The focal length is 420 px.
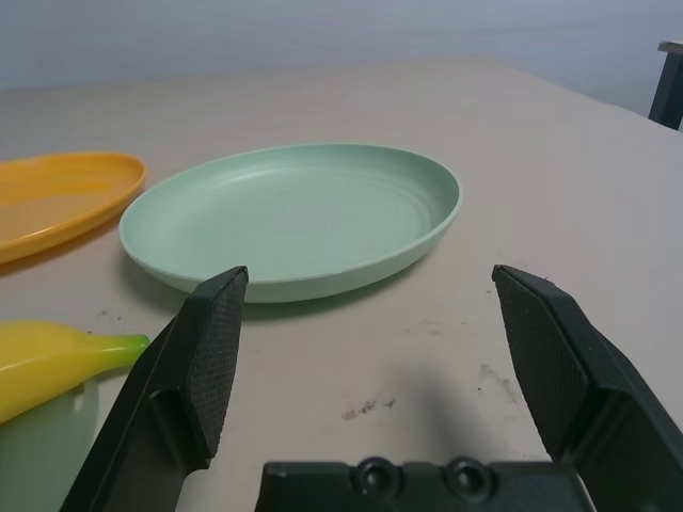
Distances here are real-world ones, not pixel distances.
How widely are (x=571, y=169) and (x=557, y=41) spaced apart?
2.236 feet

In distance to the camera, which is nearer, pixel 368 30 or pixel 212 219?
pixel 212 219

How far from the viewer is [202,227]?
0.879 ft

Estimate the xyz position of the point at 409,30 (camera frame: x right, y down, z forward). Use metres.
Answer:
(0.140, -0.430, 0.796)

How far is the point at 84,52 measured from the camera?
0.74 meters

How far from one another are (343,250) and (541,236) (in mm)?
118

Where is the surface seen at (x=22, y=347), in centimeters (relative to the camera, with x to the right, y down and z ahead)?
(-11.1, 3.2, 14.7)

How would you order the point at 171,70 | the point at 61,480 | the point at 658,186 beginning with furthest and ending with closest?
the point at 171,70 → the point at 658,186 → the point at 61,480

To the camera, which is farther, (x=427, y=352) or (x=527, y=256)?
(x=527, y=256)

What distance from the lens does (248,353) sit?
177 millimetres

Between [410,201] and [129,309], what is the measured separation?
0.18 m

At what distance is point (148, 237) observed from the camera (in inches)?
9.53

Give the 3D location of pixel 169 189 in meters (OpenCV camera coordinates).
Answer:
(-0.112, -0.045, 0.282)

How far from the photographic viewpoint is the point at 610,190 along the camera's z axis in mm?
293

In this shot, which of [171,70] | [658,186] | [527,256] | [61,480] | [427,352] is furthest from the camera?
[171,70]

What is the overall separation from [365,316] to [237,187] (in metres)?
0.18

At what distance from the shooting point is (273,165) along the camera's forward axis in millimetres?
349

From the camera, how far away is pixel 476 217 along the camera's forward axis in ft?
0.89

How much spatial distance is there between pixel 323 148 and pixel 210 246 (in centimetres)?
15.0

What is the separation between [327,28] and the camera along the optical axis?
2.547 ft

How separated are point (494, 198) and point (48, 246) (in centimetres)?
29.2

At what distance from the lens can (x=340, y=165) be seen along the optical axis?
0.34 m
